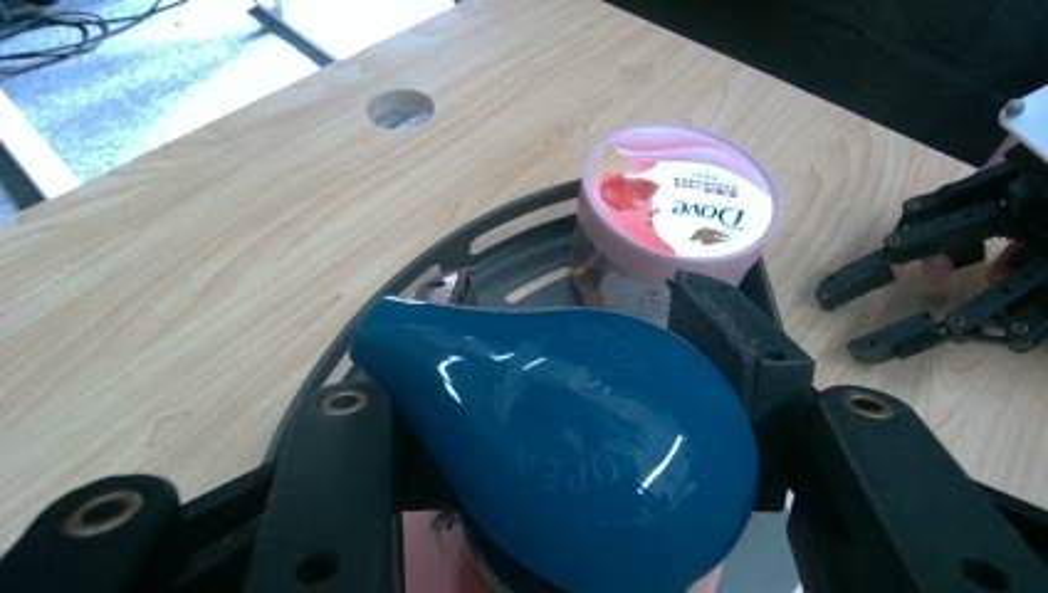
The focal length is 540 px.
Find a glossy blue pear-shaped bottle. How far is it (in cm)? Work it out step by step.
Position in the image: (577, 416)
Edges: (424, 441), (754, 458)
Size in the image = √((754 - 424)² + (458 - 441)²) = 330 px
True size ≈ 4.6 cm
Distance = focal length · true size / size in the image = 540 · 4.6 / 330 = 7.5 cm
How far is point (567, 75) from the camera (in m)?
0.439
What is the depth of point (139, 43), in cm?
149.4
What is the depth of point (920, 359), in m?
0.296
